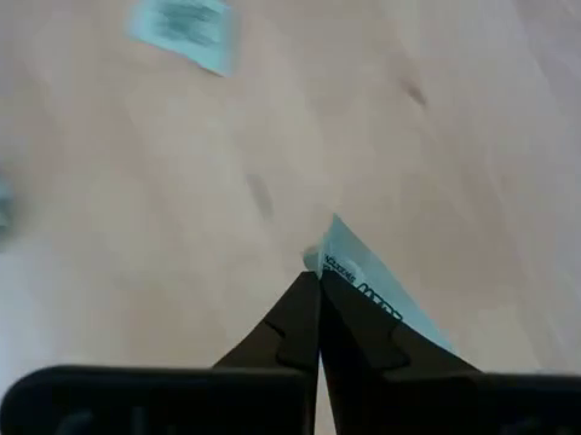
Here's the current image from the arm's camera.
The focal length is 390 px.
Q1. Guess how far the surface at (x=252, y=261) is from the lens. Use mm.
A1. Close to 208 millimeters.

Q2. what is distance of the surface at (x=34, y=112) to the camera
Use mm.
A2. 230 millimeters, roughly.

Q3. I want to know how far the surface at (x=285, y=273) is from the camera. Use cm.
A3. 20.5 centimeters or so.

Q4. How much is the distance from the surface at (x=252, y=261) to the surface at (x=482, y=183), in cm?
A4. Best guess: 11.8 centimeters.

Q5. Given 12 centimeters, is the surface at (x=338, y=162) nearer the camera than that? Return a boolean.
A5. false

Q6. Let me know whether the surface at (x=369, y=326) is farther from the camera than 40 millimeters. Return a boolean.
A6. true

